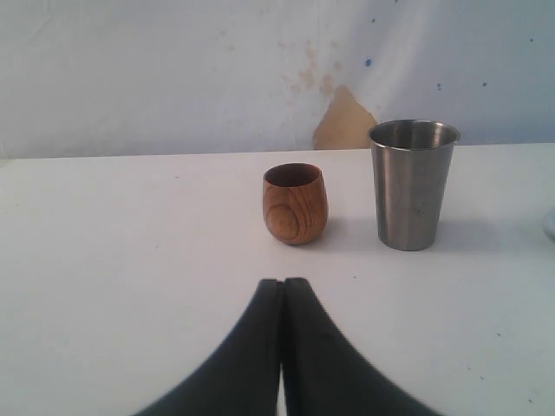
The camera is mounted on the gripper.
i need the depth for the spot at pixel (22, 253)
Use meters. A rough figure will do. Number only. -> 0.51
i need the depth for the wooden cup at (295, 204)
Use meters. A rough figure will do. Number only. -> 0.44
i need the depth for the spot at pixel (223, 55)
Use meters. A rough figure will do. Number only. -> 0.73
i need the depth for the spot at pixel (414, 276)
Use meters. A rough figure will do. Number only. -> 0.42
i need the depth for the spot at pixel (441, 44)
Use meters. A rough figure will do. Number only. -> 0.69
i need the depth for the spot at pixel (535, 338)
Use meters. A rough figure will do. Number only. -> 0.34
